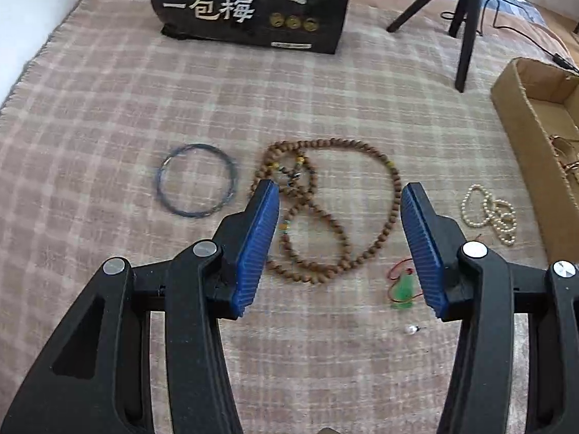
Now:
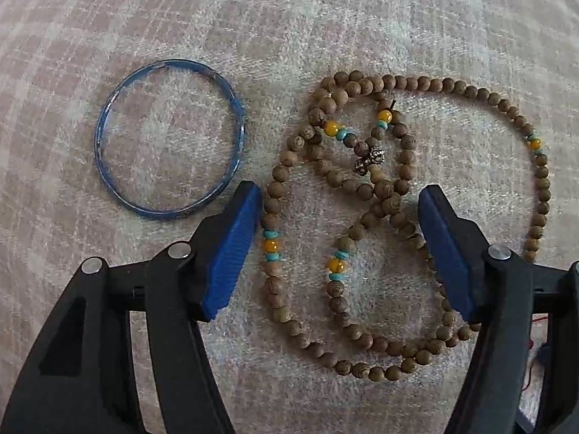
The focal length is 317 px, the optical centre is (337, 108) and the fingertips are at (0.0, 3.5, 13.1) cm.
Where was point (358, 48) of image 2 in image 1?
[285, 130]
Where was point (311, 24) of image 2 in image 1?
[260, 120]
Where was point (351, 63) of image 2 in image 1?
[282, 137]
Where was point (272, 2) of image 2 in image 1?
[239, 111]
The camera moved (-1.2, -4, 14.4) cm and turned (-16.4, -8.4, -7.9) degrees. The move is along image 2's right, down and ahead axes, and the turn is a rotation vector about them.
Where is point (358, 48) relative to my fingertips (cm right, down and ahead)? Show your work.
Same point in image 1: (285, 130)
Lens distortion: small
Corrected for the turn = (285, 130) rotated by (16.4, 8.4, 7.9) degrees = (335, 34)
Parallax in x = 335 - 358 = -23 px
Pixels from centre = 335 - 337 = -2 px
Depth = (focal length * move right - pixels from centre * move ahead) / parallax = (317 * (-1.2) - (-2) * 14.4) / (-23) = (-380.4 - (-28.8)) / (-23) = -351.6 / (-23) = 15.3 cm
Right of the camera = (x - centre x) * depth / focal length = (358 - 337) * 15.3 / 317 = 1.0 cm
Down from the camera = (y - centre y) * depth / focal length = (48 - 108) * 15.3 / 317 = -2.9 cm
From the fingertips = (right, down, depth) - fingertips = (1.0, -2.9, 15.3) - (0.0, 3.5, 13.1) = (1.0, -6.4, 2.2) cm
Between the fingers? no
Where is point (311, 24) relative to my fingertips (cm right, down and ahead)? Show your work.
Same point in image 1: (260, 120)
Lens distortion: small
Corrected for the turn = (260, 120) rotated by (16.4, 8.4, 7.9) degrees = (312, 21)
Parallax in y = 21 - 24 = -3 px, too small to triangulate
Depth by eye ≈ 15.0 cm
Right of the camera = (x - centre x) * depth / focal length = (311 - 337) * 15.0 / 317 = -1.2 cm
Down from the camera = (y - centre y) * depth / focal length = (24 - 108) * 15.0 / 317 = -4.0 cm
From the fingertips = (right, down, depth) - fingertips = (-1.2, -4.0, 15.0) - (0.0, 3.5, 13.1) = (-1.2, -7.5, 1.9) cm
Between the fingers? no
